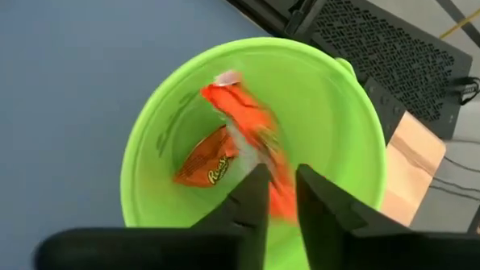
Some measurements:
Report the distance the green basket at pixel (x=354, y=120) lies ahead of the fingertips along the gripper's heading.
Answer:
about 57 millimetres
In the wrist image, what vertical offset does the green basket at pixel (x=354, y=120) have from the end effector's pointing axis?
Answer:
up: 4 millimetres
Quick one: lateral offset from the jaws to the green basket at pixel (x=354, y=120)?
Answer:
right: 48 millimetres
